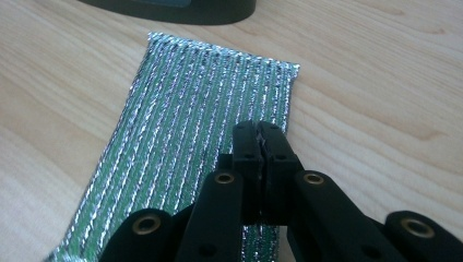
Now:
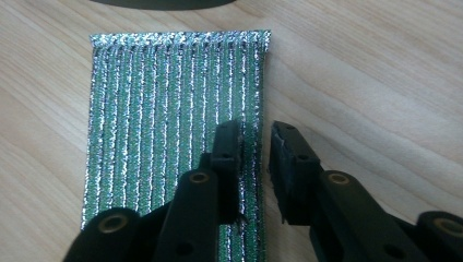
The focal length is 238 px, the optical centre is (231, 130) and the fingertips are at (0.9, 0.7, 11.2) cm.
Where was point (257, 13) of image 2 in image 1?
[251, 32]
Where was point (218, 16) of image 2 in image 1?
[222, 32]
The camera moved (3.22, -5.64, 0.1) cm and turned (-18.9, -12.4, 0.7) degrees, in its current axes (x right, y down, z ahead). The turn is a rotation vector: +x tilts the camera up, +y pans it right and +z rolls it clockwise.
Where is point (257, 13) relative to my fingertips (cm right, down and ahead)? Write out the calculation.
In image 1: (251, 32)
Lens distortion: small
With the camera's turn undone = (251, 32) rotated by (18.9, 12.4, -0.7) degrees = (315, -89)
Disparity in y = -89 - 13 = -102 px
Pixels from centre = -89 - 130 = -219 px
Depth = (focal length * move down - pixels from centre * move ahead) / disparity = (238 * (-5.64) - (-219) * 0.1) / (-102) = (-1342.32 - (-21.9)) / (-102) = -1320.42 / (-102) = 12.9 cm
Right of the camera = (x - centre x) * depth / focal length = (257 - 231) * 12.9 / 238 = 1.4 cm
Down from the camera = (y - centre y) * depth / focal length = (13 - 130) * 12.9 / 238 = -6.3 cm
From the fingertips = (right, down, depth) - fingertips = (1.4, -6.3, 12.9) - (0.9, 0.7, 11.2) = (0.5, -7.0, 1.7) cm
Is that point where the fingertips would close? no
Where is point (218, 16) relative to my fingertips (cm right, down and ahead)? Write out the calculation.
In image 1: (222, 32)
Lens distortion: small
With the camera's turn undone = (222, 32) rotated by (18.9, 12.4, -0.7) degrees = (276, -82)
Disparity in y = -82 - 16 = -98 px
Pixels from centre = -82 - 130 = -212 px
Depth = (focal length * move down - pixels from centre * move ahead) / disparity = (238 * (-5.64) - (-212) * 0.1) / (-98) = (-1342.32 - (-21.2)) / (-98) = -1321.12 / (-98) = 13.5 cm
Right of the camera = (x - centre x) * depth / focal length = (218 - 231) * 13.5 / 238 = -0.7 cm
Down from the camera = (y - centre y) * depth / focal length = (16 - 130) * 13.5 / 238 = -6.5 cm
From the fingertips = (right, down, depth) - fingertips = (-0.7, -6.5, 13.5) - (0.9, 0.7, 11.2) = (-1.6, -7.2, 2.3) cm
Is that point where the fingertips would close? no
